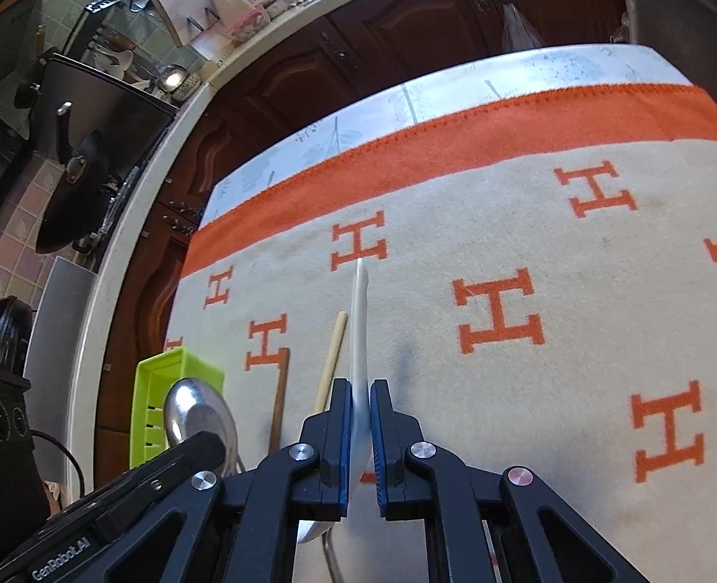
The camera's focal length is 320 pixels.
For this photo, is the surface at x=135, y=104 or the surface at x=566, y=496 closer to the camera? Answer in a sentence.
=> In this photo, of the surface at x=135, y=104 and the surface at x=566, y=496, the one closer to the camera is the surface at x=566, y=496.
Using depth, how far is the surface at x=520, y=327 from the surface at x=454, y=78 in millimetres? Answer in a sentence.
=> The surface at x=520, y=327 and the surface at x=454, y=78 sit about 277mm from each other.
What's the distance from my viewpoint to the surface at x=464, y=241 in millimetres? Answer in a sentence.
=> The depth of the surface at x=464, y=241 is 189mm.
